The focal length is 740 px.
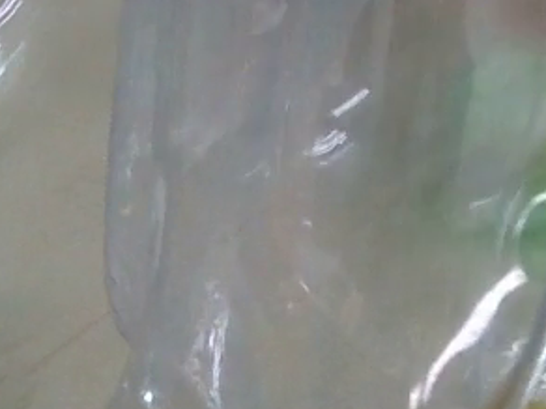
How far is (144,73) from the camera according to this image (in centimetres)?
21.2

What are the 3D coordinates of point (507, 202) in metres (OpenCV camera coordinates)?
(0.076, -0.001, 0.235)

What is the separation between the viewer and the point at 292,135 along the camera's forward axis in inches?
8.63

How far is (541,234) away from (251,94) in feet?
0.341

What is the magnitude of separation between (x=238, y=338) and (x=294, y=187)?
1.82 inches

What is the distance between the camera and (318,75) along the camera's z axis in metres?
0.226

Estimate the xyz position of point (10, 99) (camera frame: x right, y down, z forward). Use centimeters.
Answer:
(-7.0, -2.8, 19.8)

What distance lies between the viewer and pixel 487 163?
0.236m

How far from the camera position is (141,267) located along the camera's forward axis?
204mm

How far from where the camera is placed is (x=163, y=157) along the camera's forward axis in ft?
0.689

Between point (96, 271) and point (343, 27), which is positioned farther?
point (343, 27)

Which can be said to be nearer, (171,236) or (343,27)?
(171,236)

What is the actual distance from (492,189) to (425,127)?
3.0 cm

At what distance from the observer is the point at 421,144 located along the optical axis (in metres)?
0.230

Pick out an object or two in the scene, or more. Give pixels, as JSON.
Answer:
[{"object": "clear bottle", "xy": [350, 193]}]

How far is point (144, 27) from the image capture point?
0.214 meters

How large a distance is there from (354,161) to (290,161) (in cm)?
2.0

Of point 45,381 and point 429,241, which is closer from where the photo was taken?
point 45,381
